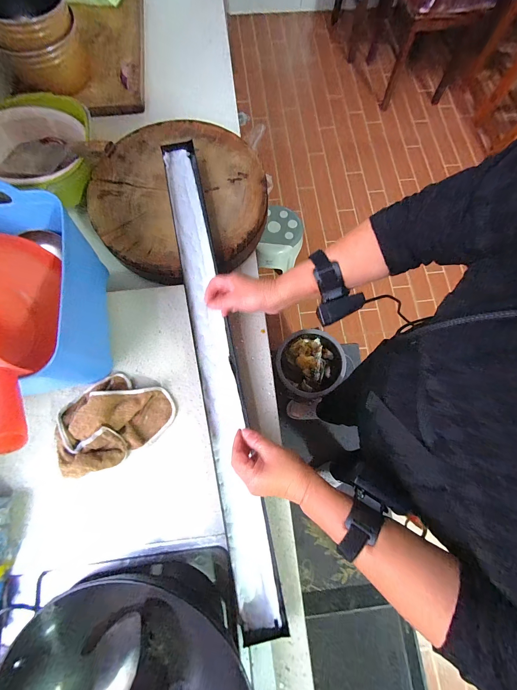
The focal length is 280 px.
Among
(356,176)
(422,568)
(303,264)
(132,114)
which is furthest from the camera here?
(356,176)

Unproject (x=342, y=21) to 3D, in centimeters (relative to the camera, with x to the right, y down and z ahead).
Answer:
(56.7, -217.4, 188.3)

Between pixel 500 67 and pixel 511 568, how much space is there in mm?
2695

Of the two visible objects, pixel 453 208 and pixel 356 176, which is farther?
pixel 356 176

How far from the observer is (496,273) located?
206 mm

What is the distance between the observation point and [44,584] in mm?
449

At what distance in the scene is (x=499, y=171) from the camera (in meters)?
0.226

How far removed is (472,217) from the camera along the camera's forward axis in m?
0.238

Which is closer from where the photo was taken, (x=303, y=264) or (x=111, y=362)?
(x=303, y=264)

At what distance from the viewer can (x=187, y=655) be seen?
46.0cm

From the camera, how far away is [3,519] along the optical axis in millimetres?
445

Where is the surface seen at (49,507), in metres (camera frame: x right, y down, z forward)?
(-0.373, 0.290, 0.500)

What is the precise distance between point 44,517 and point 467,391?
66.2cm

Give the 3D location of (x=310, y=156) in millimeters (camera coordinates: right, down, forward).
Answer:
(311, -1138, 1687)

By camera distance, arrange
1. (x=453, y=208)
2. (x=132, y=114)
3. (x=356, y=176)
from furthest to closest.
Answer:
(x=356, y=176), (x=132, y=114), (x=453, y=208)

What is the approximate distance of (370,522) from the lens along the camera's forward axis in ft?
1.072

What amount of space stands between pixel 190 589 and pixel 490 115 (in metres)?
2.617

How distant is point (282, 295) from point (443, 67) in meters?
2.331

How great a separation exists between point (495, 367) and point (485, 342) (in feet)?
0.063

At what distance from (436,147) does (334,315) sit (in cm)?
199.3

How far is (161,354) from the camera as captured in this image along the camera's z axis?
0.540 m

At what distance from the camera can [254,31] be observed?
1.953 metres

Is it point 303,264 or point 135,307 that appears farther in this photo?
point 135,307
